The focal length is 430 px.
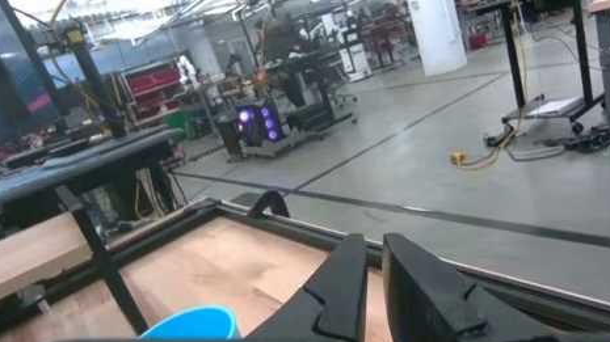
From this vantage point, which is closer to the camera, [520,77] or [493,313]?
[493,313]

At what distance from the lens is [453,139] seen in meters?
3.451

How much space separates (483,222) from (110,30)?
4.261 m

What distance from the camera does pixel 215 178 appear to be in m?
4.720

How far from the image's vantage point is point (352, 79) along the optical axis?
223.49 inches

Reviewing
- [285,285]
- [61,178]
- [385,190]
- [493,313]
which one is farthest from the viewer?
[385,190]

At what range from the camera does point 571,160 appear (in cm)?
243.7

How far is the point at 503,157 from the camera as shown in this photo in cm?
278.3

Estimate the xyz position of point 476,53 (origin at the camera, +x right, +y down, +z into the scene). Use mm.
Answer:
(2543, -1744, 6126)

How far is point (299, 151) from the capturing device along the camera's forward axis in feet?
15.425

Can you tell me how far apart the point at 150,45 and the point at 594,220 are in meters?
4.604

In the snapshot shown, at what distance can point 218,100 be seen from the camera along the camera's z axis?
5182mm

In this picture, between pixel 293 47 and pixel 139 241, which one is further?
pixel 293 47

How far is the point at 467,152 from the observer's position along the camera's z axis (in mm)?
3086

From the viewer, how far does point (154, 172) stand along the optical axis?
1.452m

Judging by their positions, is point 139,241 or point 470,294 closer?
point 470,294

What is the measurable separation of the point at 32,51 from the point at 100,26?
13.907 ft

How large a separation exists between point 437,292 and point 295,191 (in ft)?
11.271

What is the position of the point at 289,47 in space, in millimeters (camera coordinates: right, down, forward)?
(-173, -1434, 4980)

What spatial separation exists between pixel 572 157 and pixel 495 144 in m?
0.622

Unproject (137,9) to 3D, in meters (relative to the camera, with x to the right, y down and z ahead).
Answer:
(-1.799, -1.738, 4.693)

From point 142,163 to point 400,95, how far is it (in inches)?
188.07

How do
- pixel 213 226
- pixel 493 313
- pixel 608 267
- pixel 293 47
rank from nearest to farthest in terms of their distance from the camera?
pixel 493 313 → pixel 213 226 → pixel 608 267 → pixel 293 47
